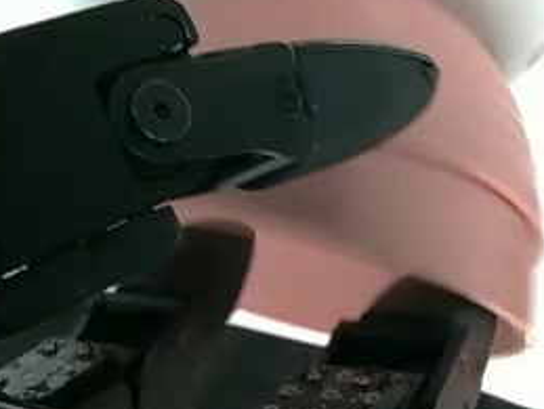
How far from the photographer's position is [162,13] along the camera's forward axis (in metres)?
0.094

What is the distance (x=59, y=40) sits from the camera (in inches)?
3.42

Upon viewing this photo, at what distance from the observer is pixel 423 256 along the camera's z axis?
13.9 cm

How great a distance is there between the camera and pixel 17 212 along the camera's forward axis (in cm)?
8.2

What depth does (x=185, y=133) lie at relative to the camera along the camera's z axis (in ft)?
0.306
